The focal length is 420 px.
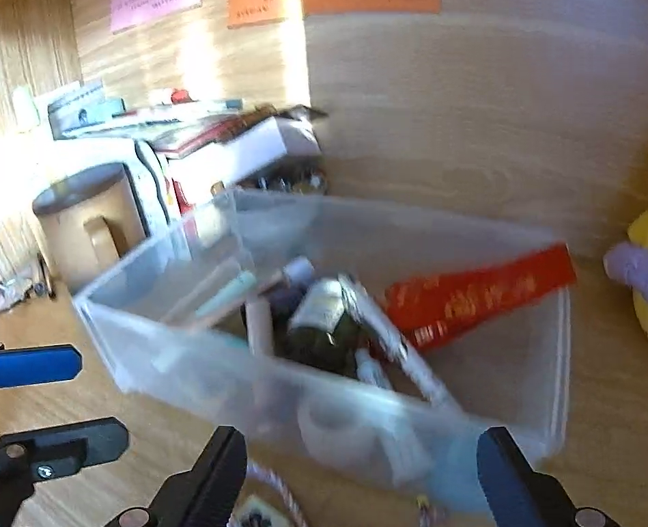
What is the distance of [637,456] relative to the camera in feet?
0.554

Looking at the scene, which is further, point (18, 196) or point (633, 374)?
point (18, 196)

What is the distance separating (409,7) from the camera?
12.08 inches

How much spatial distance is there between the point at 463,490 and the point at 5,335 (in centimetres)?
42.8

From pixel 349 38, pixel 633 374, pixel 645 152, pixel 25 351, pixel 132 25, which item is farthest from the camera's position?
pixel 132 25

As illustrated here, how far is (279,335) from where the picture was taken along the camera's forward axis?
0.807 ft

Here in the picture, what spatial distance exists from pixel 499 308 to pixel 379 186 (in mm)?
223

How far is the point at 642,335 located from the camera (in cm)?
24.9

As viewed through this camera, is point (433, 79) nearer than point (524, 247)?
No

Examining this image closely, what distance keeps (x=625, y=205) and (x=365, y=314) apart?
0.264 m

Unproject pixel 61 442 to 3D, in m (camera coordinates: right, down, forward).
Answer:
(-0.096, 0.059, 0.120)

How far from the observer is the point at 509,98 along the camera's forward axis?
0.311 meters

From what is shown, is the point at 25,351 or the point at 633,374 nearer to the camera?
the point at 25,351

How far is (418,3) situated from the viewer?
0.301 m

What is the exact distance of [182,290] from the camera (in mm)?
302

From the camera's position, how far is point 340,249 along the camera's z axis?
315 millimetres

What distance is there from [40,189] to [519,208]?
449 mm

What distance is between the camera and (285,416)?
7.17 inches

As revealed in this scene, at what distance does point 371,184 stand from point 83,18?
452mm

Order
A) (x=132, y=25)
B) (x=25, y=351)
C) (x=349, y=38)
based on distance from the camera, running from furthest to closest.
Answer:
(x=132, y=25) > (x=349, y=38) > (x=25, y=351)

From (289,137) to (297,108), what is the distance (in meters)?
0.031

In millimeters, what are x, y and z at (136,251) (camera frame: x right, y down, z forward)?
(-124, -11, 261)

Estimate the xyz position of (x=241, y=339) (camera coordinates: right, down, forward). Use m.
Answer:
(-0.053, 0.047, 0.262)
